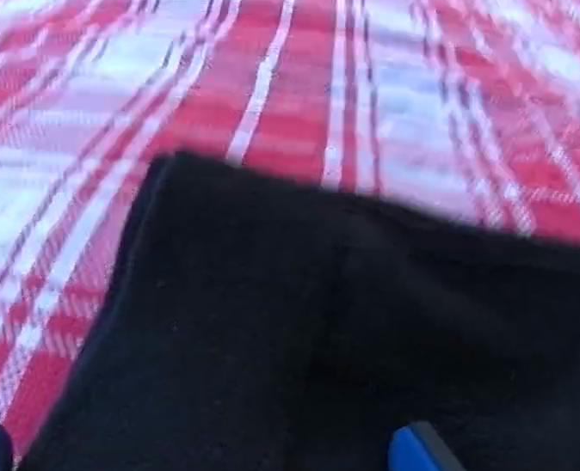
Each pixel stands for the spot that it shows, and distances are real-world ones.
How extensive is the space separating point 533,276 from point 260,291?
0.282ft

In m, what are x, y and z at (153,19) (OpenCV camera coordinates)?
(-0.094, -0.160, 0.355)

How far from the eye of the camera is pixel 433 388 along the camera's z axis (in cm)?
12.7

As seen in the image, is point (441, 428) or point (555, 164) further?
point (555, 164)

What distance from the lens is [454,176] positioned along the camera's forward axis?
229 mm

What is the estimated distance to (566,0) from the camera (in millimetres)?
719

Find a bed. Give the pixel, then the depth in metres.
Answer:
(9,178), 0.187 metres

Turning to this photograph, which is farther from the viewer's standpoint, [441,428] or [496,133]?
[496,133]

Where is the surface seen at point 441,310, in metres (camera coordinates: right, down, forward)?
(0.041, 0.019, 0.138)

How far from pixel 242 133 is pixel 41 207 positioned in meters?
0.096

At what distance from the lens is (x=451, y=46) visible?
377 mm

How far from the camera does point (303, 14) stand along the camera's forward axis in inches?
15.07

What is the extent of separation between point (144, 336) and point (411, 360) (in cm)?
6.6

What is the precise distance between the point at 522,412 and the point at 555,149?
0.179m

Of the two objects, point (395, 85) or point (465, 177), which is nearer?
point (465, 177)

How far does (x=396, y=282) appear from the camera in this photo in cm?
13.7

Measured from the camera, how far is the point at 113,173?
195 mm

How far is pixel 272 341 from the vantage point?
119 millimetres
